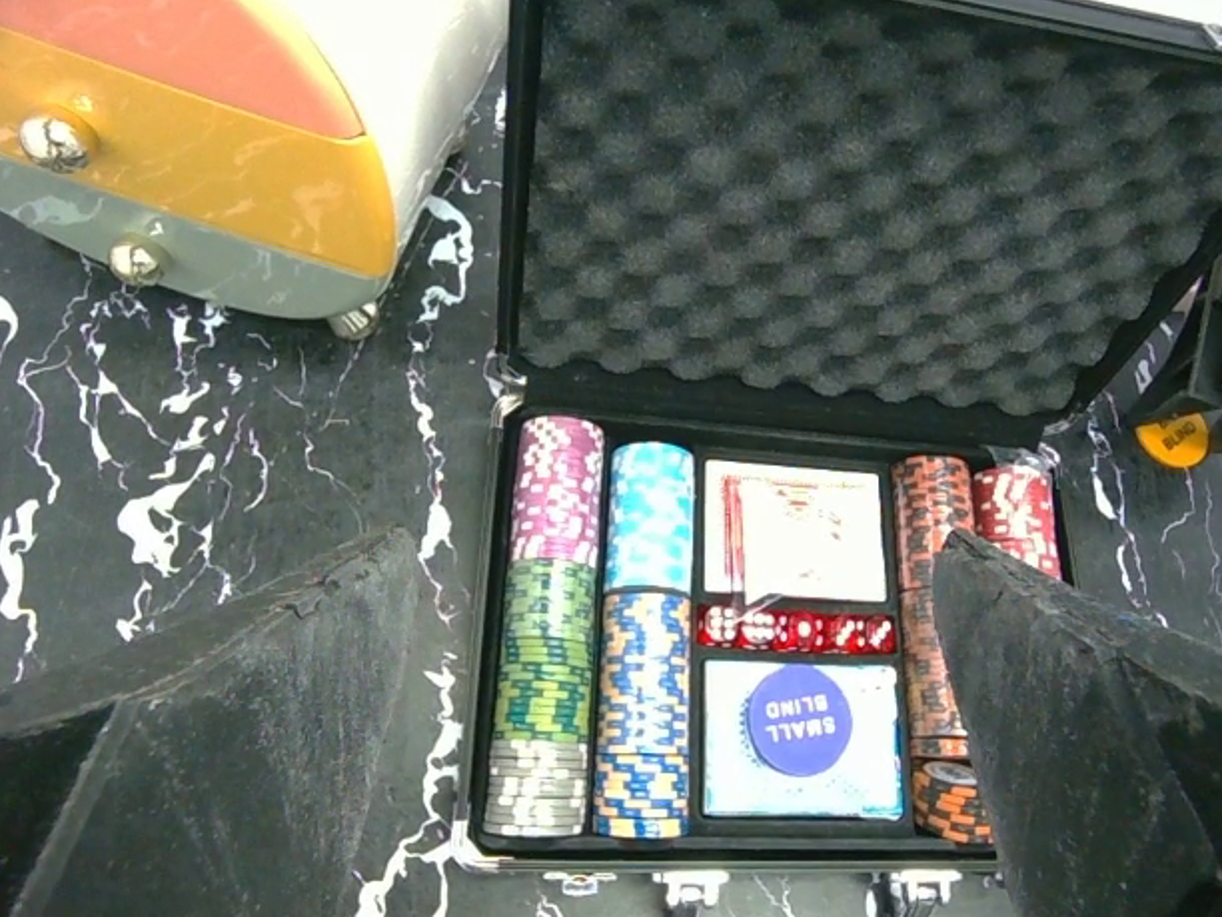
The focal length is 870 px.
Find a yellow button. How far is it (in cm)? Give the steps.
Pixel: (1171, 438)
Opposite edges: (1144, 451), (1208, 436)
Apparent size = sqrt((1208 - 1144)^2 + (451 - 436)^2) = 66 px
True size ≈ 3.9 cm
Distance from the camera = focal length * true size / apparent size = 870 * 3.9 / 66 = 51.4 cm
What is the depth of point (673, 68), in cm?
29.7
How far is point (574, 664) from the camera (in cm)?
36.0
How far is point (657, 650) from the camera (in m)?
0.367
